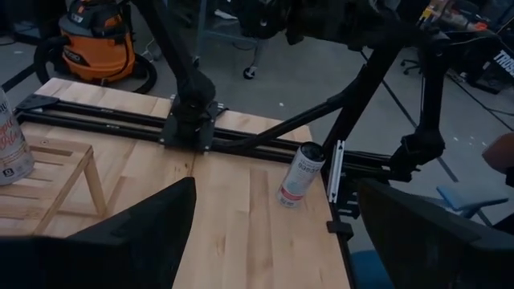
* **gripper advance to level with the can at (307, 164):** 14.4 inches.
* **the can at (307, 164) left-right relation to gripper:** Right.
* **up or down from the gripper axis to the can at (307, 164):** Down.
